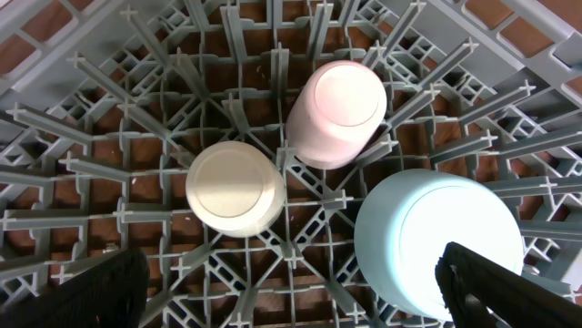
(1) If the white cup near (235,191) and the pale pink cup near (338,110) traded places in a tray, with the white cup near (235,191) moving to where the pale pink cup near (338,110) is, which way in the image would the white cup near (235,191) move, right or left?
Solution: Right
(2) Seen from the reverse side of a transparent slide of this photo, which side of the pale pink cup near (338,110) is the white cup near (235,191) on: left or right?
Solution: Right
